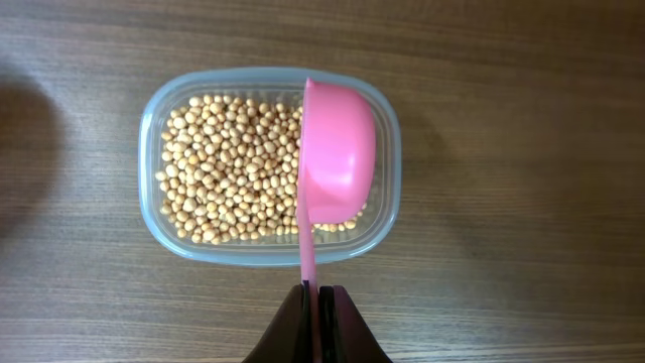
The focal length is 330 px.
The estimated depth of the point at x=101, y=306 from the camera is 261 millimetres.
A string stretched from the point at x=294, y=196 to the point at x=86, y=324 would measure 202 millimetres.
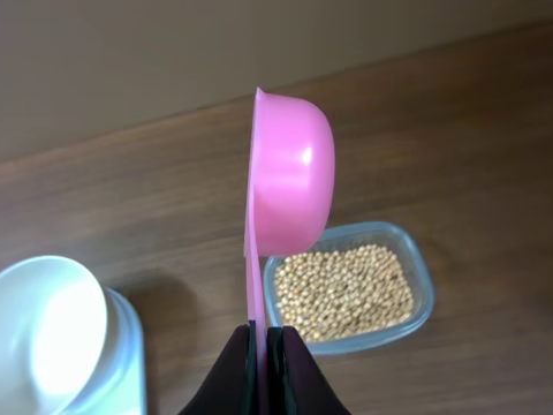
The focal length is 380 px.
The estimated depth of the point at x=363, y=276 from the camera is 407 millimetres.
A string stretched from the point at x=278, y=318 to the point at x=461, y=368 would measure 200 millimetres.
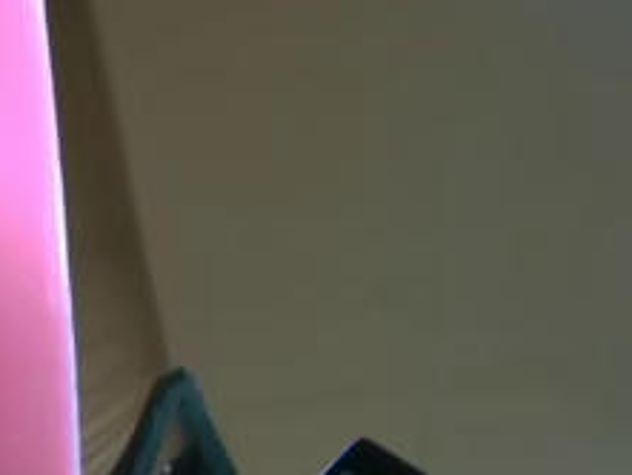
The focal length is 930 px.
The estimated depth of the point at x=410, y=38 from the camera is 849 millimetres.
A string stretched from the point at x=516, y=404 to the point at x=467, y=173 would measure 205 millimetres.
